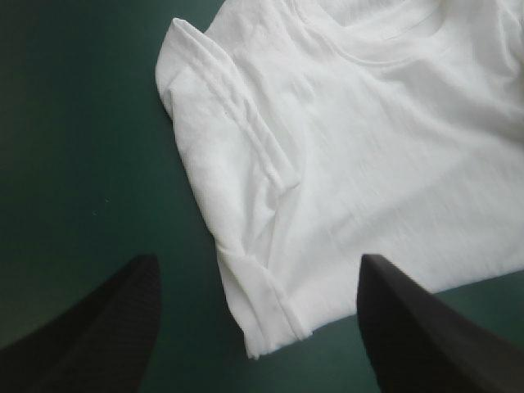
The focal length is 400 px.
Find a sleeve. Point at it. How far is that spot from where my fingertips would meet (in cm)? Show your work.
Where the fingertips would meet: at (264, 282), depth ≈ 12.0 cm
Sleeve: at (241, 173), depth ≈ 33.4 cm
Forward = object depth - fingertip depth = 33.4 - 12.0 = 21.4 cm
Right of the fingertips ≈ -1.6 cm
Down from the fingertips ≈ -3.3 cm
Straight-line distance = √(forward² + right² + down²) = √(21.4² + (-1.6)² + (-3.3)²) = 21.7 cm
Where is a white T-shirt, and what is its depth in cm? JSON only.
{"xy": [346, 128], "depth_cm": 35.2}
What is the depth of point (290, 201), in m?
0.334
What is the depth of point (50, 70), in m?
0.350
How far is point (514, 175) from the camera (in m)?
0.351
